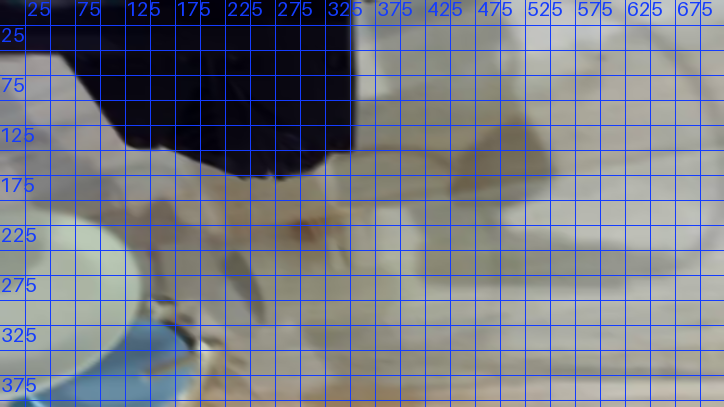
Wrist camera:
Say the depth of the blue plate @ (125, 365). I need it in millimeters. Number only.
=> 329
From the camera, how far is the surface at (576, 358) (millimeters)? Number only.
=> 271
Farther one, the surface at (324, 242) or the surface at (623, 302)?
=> surface at (324, 242)
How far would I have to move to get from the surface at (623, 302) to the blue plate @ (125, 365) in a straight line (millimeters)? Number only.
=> 370
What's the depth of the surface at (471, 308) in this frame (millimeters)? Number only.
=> 297
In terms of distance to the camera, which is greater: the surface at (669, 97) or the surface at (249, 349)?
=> surface at (249, 349)
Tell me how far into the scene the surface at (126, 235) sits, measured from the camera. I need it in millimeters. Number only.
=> 422
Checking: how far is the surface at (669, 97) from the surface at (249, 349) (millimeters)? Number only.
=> 368
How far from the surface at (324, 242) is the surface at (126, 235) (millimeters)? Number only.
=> 226
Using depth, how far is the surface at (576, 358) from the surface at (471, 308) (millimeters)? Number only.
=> 73
